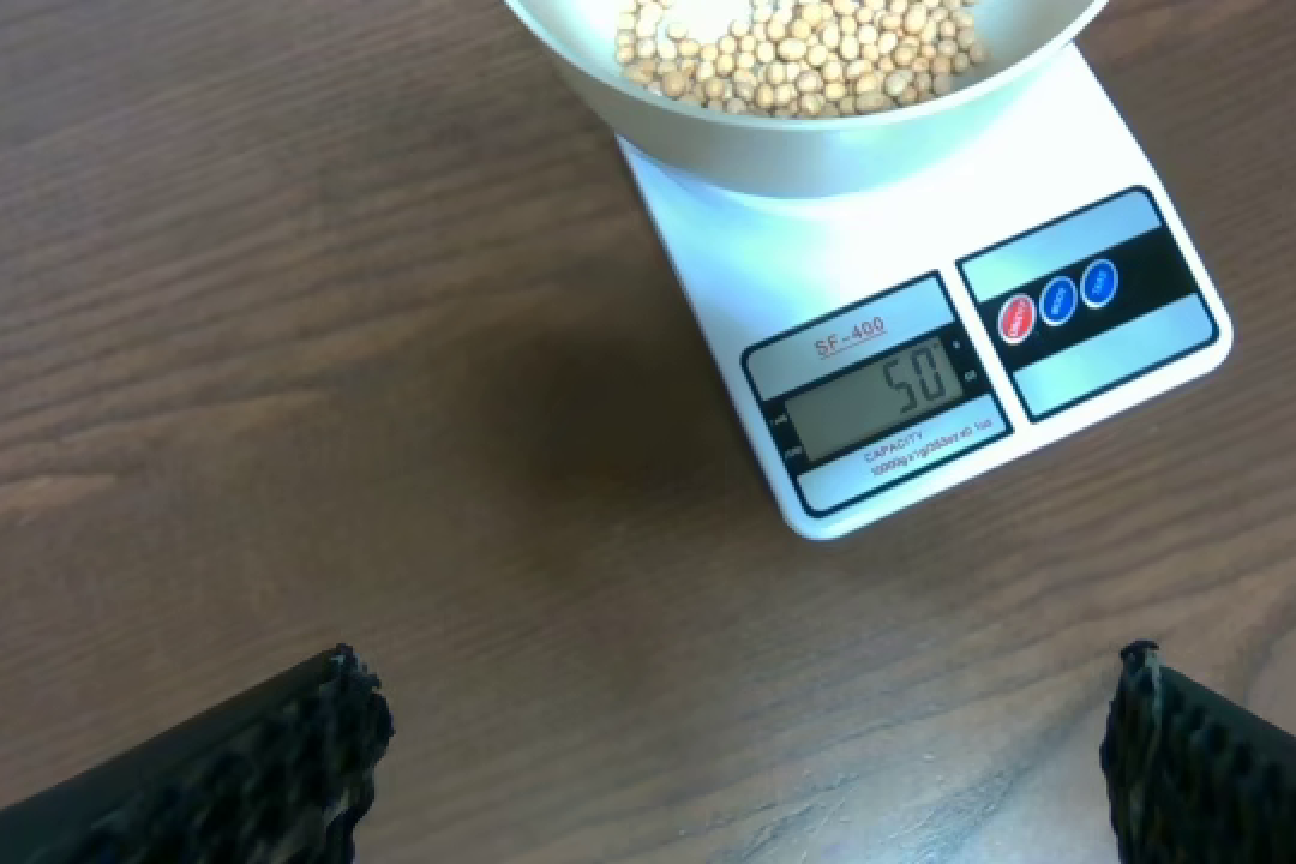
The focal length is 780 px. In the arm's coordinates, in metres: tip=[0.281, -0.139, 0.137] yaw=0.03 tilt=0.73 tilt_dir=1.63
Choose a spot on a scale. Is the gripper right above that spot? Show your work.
Scale: pixel (949, 313)
Where the gripper would land: (756, 673)
Offset right in the picture ≈ 0.058 m
Offset up in the picture ≈ 0.106 m
Picture right, in the arm's axes = (cos(yaw), sin(yaw)) = (cos(0.03), sin(0.03)) = (1.000, 0.030)
Picture up, in the arm's axes = (-sin(yaw), cos(yaw)) = (-0.030, 1.000)
Move = offset right × picture right + offset up × picture up = 0.058 × (1.000, 0.030) + 0.106 × (-0.030, 1.000) = (0.055, 0.108) m
New position = tip + move = (0.281, -0.139) + (0.055, 0.108) = (0.336, -0.031) m
Distance to move = √(0.055² + 0.108²) = 0.121 m
Lined up (within 0.02 m)? 0.121 ≥ 0.02, so no
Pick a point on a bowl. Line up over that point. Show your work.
Bowl: pixel (778, 157)
Where the gripper would land: (756, 673)
Offset right in the picture ≈ 0.005 m
Offset up in the picture ≈ 0.116 m
Picture right, in the arm's axes = (cos(yaw), sin(yaw)) = (cos(0.03), sin(0.03)) = (1.000, 0.030)
Picture up, in the arm's axes = (-sin(yaw), cos(yaw)) = (-0.030, 1.000)
Move = offset right × picture right + offset up × picture up = 0.005 × (1.000, 0.030) + 0.116 × (-0.030, 1.000) = (0.002, 0.116) m
New position = tip + move = (0.281, -0.139) + (0.002, 0.116) = (0.283, -0.023) m
Distance to move = √(0.002² + 0.116²) = 0.116 m
Already lined up (within 0.02 m)? 0.116 ≥ 0.02, so no
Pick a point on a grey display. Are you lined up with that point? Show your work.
Grey display: pixel (879, 397)
Where the gripper would land: (756, 673)
Offset right in the picture ≈ 0.036 m
Offset up in the picture ≈ 0.081 m
Picture right, in the arm's axes = (cos(yaw), sin(yaw)) = (cos(0.03), sin(0.03)) = (1.000, 0.030)
Picture up, in the arm's axes = (-sin(yaw), cos(yaw)) = (-0.030, 1.000)
Move = offset right × picture right + offset up × picture up = 0.036 × (1.000, 0.030) + 0.081 × (-0.030, 1.000) = (0.034, 0.082) m
New position = tip + move = (0.281, -0.139) + (0.034, 0.082) = (0.315, -0.057) m
Distance to move = √(0.034² + 0.082²) = 0.089 m
Lined up (within 0.02 m)? 0.089 ≥ 0.02, so no
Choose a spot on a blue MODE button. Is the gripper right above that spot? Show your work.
Blue MODE button: pixel (1098, 284)
Where the gripper would land: (756, 673)
Offset right in the picture ≈ 0.105 m
Offset up in the picture ≈ 0.117 m
Picture right, in the arm's axes = (cos(yaw), sin(yaw)) = (cos(0.03), sin(0.03)) = (1.000, 0.030)
Picture up, in the arm's axes = (-sin(yaw), cos(yaw)) = (-0.030, 1.000)
Move = offset right × picture right + offset up × picture up = 0.105 × (1.000, 0.030) + 0.117 × (-0.030, 1.000) = (0.101, 0.120) m
New position = tip + move = (0.281, -0.139) + (0.101, 0.120) = (0.382, -0.019) m
Distance to move = √(0.101² + 0.120²) = 0.157 m
Lined up (within 0.02 m)? 0.157 ≥ 0.02, so no
